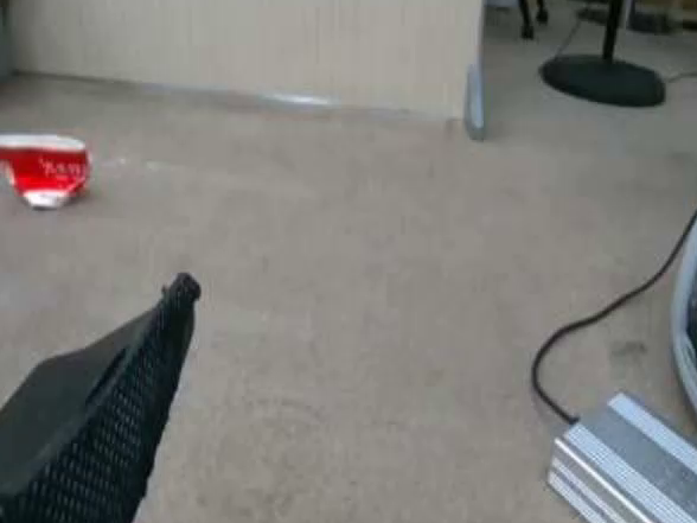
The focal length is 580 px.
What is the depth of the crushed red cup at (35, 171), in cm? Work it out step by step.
Actual size: about 13.2 cm
Edge pixels: (5, 171), (89, 171)
Size in pixels = 89 - 5 = 84 px
Distance = focal length * actual size / size in pixels = 580 * 13.2 / 84 = 91.1 cm
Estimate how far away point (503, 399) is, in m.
0.671
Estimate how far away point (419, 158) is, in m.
1.249
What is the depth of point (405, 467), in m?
0.579
